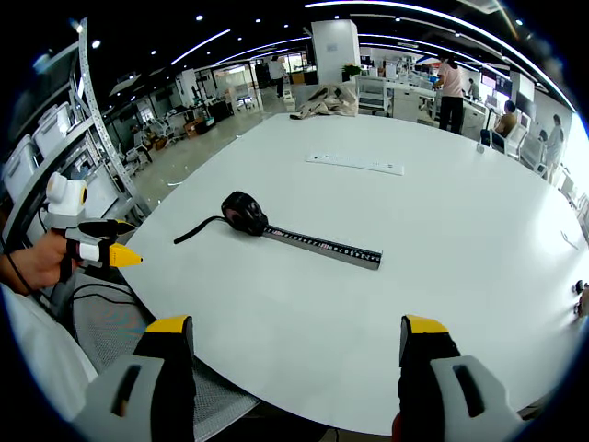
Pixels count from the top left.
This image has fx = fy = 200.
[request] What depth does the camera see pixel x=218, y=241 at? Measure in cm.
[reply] around 40.5 centimeters
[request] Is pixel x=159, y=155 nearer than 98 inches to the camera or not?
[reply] no
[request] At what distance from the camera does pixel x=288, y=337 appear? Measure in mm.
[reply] around 254 millimeters
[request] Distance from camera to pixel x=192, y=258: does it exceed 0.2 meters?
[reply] yes
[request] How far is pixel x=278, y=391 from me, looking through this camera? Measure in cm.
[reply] around 19.7 centimeters
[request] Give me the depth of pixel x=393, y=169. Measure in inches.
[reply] around 19.7 inches
